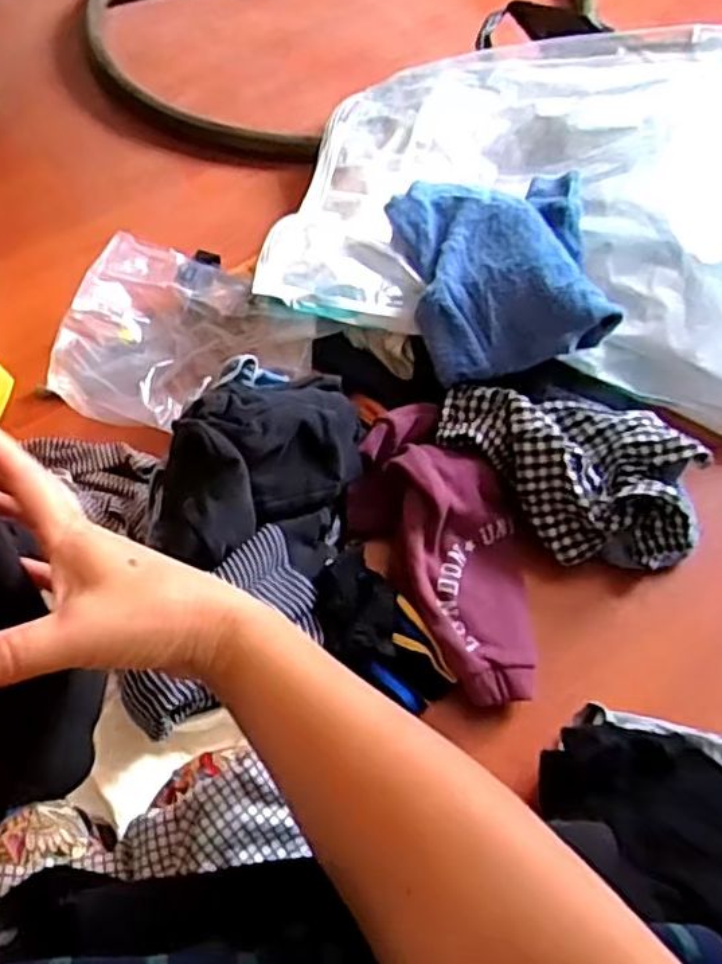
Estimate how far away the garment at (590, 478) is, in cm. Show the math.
Edge pixels: (437, 423), (706, 465)
Actual size ~ 31.1 cm
Size in the image = sqrt((706 - 437)**2 + (465 - 423)**2) = 272 px
Focal length ~ 790 px
Depth = focal length * actual size / size in the image = 790 * 31.1 / 272 = 90.3 cm
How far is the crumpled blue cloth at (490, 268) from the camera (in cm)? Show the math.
Edge pixels: (418, 182), (490, 380)
Actual size ~ 26.7 cm
Size in the image = sqrt((490 - 418)**2 + (380 - 182)**2) = 211 px
Depth = focal length * actual size / size in the image = 790 * 26.7 / 211 = 100.0 cm
